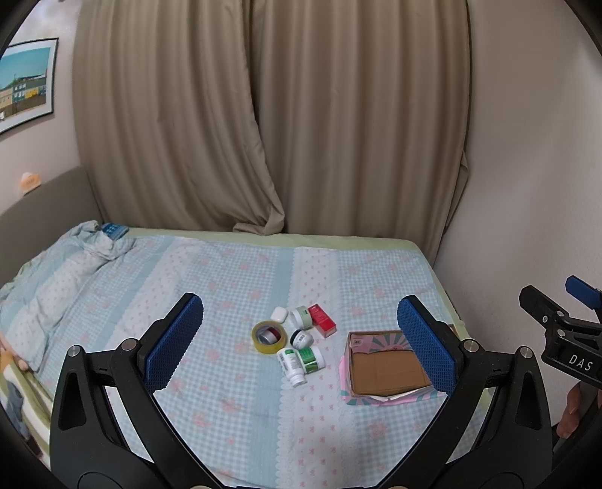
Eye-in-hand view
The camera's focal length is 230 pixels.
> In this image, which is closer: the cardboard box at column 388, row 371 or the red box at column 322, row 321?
cardboard box
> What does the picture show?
A gripper is held over a bed with a light blue patterned cover, on which lie small bottles, a roll of tape, a red box and an open box, with brown curtains behind.
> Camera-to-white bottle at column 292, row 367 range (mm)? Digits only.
494
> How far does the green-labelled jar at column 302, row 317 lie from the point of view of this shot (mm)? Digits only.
614
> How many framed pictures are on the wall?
One
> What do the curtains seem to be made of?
Fabric
